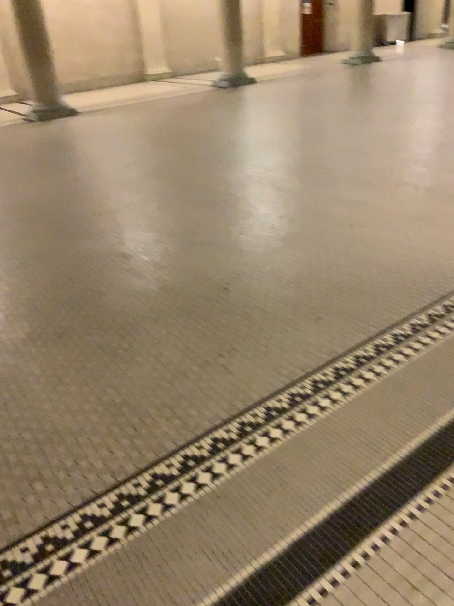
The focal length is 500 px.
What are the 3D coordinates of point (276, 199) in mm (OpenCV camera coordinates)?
(415, -797, 4109)

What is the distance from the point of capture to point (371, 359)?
7.02 ft

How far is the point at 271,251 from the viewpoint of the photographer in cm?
320

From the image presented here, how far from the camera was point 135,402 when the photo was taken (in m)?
2.02

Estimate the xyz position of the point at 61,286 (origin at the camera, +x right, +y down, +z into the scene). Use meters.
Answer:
(-0.98, -0.06, 3.00)

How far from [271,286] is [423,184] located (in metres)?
2.12

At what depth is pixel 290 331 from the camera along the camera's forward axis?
237 cm

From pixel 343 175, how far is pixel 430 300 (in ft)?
7.59

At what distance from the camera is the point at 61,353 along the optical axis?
2.38 meters

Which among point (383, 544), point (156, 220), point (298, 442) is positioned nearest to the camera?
point (383, 544)

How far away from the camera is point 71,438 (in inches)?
73.5

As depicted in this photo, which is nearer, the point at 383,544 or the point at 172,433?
the point at 383,544

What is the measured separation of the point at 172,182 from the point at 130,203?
592 millimetres

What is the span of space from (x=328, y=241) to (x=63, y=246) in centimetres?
184

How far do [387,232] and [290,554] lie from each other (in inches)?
95.6

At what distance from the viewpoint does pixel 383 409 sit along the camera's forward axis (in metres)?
1.87

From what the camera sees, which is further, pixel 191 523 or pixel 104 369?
pixel 104 369

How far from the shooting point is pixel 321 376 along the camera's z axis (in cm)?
207

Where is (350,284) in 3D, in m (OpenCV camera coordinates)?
(0.67, -0.07, 2.73)

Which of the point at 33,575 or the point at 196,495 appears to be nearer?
the point at 33,575

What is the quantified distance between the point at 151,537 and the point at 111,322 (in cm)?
132

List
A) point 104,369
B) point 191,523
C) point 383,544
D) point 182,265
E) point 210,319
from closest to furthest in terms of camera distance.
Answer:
point 383,544 < point 191,523 < point 104,369 < point 210,319 < point 182,265

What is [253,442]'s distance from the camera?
1.78m
